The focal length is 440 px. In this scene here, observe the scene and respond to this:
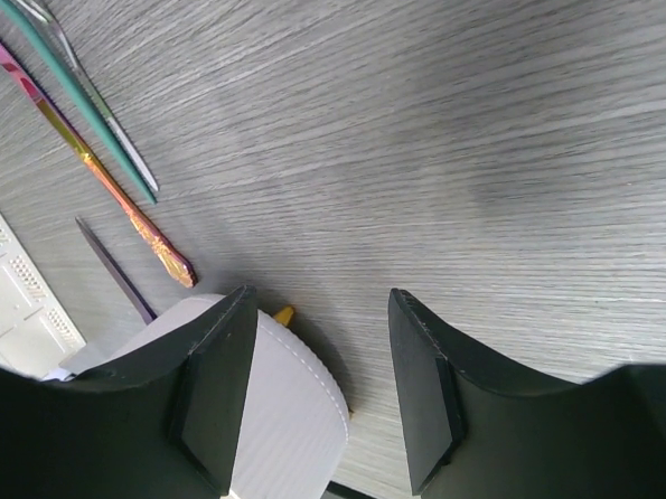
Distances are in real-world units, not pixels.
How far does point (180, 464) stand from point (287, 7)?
144 mm

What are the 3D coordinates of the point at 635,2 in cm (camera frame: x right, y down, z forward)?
(7.3, -5.9, 10.4)

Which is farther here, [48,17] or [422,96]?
[48,17]

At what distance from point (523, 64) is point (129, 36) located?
0.574 feet

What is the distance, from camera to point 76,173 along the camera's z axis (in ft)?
1.013

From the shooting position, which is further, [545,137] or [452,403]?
[545,137]

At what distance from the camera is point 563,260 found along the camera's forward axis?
152 mm

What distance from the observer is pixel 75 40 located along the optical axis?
224 millimetres

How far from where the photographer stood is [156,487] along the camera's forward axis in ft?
0.231

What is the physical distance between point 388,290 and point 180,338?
0.127 metres

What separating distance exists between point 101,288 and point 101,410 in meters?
0.419

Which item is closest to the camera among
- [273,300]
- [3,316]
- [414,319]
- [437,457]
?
[437,457]

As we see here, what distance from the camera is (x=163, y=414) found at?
2.65 inches

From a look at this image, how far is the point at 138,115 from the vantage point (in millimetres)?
232

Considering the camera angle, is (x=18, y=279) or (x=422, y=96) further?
(x=18, y=279)

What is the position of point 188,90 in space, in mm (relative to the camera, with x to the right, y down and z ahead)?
(-67, -74, 201)

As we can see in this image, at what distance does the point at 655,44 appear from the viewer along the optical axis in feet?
0.350

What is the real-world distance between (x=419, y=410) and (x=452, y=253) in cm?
8.8

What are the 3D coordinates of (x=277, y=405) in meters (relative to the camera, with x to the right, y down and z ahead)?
(-0.028, 0.078, 0.220)

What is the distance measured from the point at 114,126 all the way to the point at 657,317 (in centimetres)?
27.0

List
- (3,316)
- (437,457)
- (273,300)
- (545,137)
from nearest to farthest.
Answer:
(437,457) → (545,137) → (273,300) → (3,316)

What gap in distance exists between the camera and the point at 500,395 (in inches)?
2.10

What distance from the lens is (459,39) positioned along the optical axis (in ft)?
0.423
